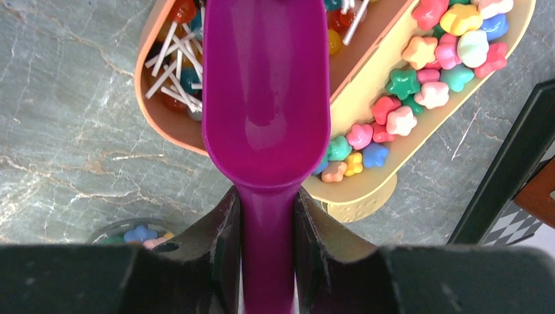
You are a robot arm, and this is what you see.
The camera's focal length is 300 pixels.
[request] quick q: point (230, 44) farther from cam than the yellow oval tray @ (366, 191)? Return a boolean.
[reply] False
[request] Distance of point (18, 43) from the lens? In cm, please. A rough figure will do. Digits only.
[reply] 14
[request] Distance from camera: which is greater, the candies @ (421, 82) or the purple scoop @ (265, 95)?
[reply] candies
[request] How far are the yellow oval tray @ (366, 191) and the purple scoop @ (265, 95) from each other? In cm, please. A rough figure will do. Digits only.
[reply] 14
